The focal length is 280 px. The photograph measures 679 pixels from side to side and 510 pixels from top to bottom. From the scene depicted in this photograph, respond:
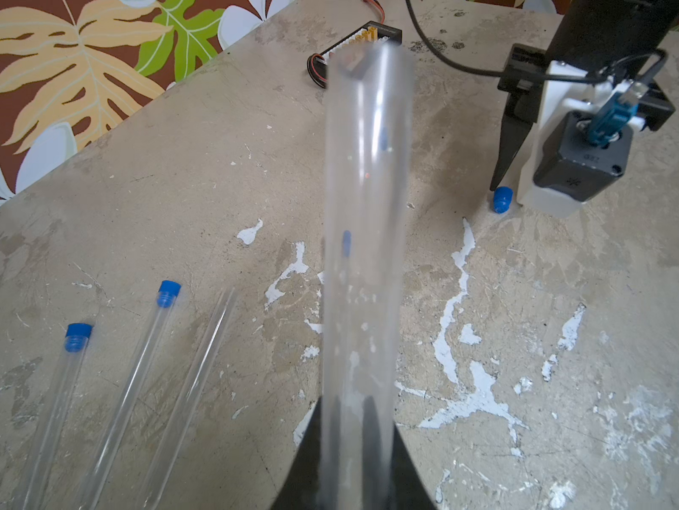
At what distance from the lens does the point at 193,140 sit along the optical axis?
0.40 meters

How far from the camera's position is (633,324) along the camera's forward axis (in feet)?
0.68

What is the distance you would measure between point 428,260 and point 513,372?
0.10 m

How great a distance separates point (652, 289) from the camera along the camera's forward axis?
8.54 inches

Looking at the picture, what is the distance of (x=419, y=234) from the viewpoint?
272mm

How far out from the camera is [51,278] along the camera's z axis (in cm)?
31.1

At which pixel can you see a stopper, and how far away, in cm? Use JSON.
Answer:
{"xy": [501, 199], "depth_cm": 26.2}

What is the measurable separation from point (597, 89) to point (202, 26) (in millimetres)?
579

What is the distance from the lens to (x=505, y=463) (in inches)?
7.11

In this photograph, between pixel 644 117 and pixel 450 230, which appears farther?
pixel 450 230

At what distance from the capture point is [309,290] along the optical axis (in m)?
0.26

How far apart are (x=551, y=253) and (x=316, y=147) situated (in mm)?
270

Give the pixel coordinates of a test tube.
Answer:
(363, 221)

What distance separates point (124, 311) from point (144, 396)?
85 millimetres

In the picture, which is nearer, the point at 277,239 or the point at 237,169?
the point at 277,239

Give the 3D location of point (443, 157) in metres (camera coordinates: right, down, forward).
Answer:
(0.117, -0.102, 0.315)

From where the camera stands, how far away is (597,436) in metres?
0.18

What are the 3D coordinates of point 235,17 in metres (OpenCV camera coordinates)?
(-0.191, -0.411, 0.531)

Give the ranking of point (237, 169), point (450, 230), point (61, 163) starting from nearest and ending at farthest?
1. point (450, 230)
2. point (237, 169)
3. point (61, 163)
